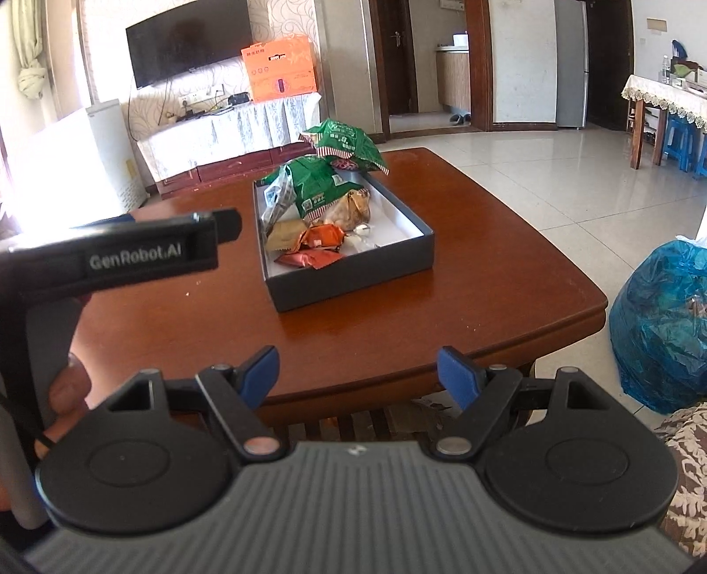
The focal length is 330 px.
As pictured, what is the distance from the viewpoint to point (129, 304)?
35.6 centimetres

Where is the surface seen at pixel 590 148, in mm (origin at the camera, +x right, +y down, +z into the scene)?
(2005, -1063, 2166)

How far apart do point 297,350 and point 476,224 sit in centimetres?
28.2

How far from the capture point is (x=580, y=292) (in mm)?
293

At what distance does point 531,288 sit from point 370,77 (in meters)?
2.33

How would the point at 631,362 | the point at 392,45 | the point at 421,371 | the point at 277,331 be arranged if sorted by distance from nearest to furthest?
the point at 421,371, the point at 277,331, the point at 631,362, the point at 392,45

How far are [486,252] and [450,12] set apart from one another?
391.9 centimetres

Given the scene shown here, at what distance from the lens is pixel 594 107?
116.44 inches

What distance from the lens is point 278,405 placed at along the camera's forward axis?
25.2cm

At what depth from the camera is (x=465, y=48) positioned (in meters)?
2.54

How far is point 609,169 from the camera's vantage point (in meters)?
1.75

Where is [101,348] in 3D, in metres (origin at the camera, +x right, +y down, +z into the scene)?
(-0.312, 0.094, 0.297)

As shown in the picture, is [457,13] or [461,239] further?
[457,13]

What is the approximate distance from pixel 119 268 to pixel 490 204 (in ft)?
1.54

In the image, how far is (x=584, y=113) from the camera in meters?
2.59

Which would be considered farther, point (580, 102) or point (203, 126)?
point (580, 102)

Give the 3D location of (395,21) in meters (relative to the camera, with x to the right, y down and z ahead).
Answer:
(0.401, -2.773, 2.841)

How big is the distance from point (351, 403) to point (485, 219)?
0.30 m

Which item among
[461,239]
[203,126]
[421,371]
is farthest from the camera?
[203,126]

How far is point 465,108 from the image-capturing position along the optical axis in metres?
2.94

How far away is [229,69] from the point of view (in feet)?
6.21

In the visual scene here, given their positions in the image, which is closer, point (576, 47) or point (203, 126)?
point (203, 126)

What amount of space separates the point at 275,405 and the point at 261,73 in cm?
197.8
